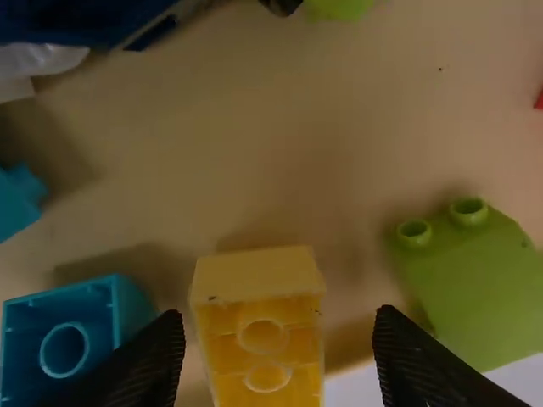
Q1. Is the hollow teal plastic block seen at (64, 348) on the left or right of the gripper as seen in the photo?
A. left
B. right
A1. A. left

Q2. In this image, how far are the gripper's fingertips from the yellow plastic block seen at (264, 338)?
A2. 8 mm.

